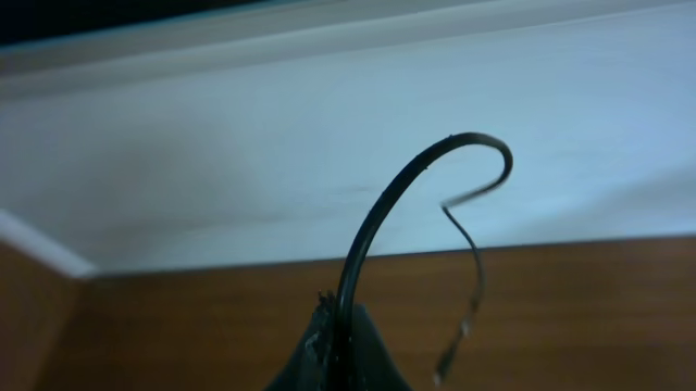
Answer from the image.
Question: How far away does the point at x=424, y=257 sit from the point where this was shot (centimetres)? Return JSON.
Answer: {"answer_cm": 56.7}

Question: How far off is the point at x=678, y=190 from whoever took this picture (centimetres)? Return JSON.
Answer: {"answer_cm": 47.8}

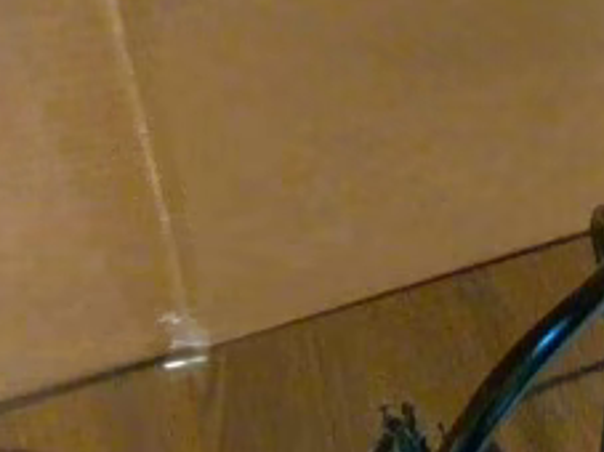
Question: How far away does the point at x=240, y=128 sit from the point where this was shot (centimetres)? Return JSON.
Answer: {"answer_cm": 31.2}

Question: How far off is the point at x=214, y=118 from whoever took this picture (centimetres)? Return JSON.
Answer: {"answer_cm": 30.1}

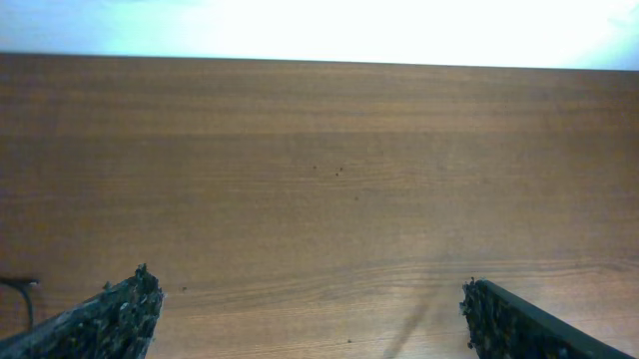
Question: How far away does the point at x=594, y=320 sit from the point where this was shot (centimetres)? Return JSON.
Answer: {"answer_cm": 53.2}

Question: How far off is the point at x=255, y=178 from whoever took this picture (centimetres)? Return JSON.
Answer: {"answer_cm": 52.2}

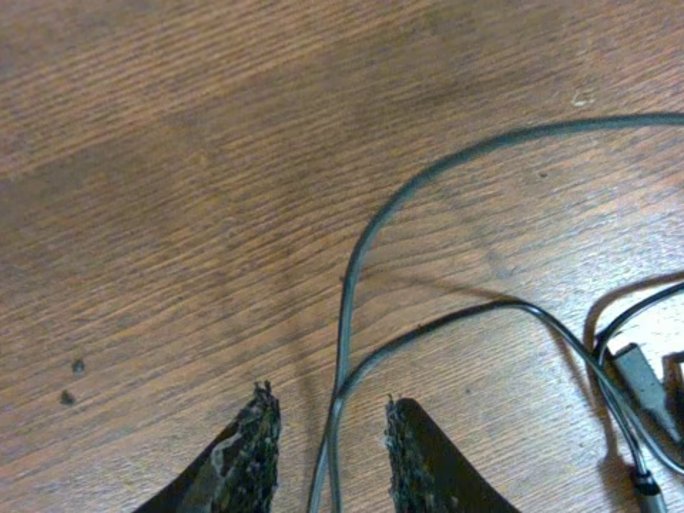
Question: How far away does the point at x=516, y=63 sit from the point where this was shot (centimetres)? Return JSON.
Answer: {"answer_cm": 16.4}

Question: How far off is the point at x=488, y=57 from whoever took this picture (centimetres)? Return JSON.
Answer: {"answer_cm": 16.3}

